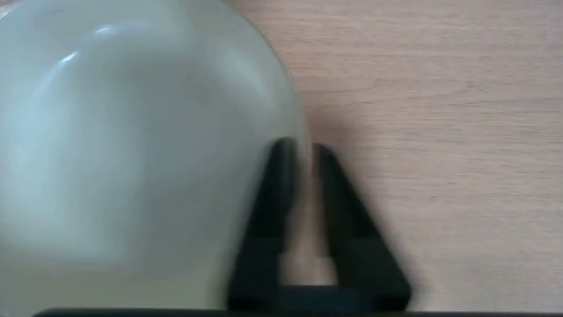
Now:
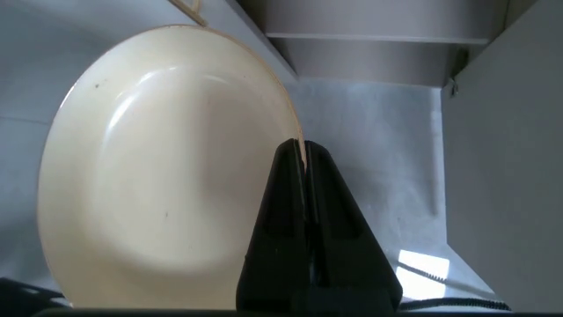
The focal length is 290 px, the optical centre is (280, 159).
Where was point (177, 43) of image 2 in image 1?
moved
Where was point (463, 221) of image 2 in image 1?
out of view
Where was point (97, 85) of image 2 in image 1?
moved
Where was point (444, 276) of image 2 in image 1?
out of view
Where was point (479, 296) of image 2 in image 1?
out of view
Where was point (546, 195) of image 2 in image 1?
out of view
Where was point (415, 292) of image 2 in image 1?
out of view
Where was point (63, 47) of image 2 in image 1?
out of view
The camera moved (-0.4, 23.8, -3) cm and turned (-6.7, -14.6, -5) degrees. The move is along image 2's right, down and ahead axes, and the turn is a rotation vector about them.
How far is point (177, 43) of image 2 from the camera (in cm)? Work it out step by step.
Same point in image 1: it moved, so can't triangulate
Estimated depth ≈ 14.1 cm
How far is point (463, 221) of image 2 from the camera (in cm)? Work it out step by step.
Same point in image 1: out of view, so can't triangulate
Estimated depth ≈ 57.1 cm
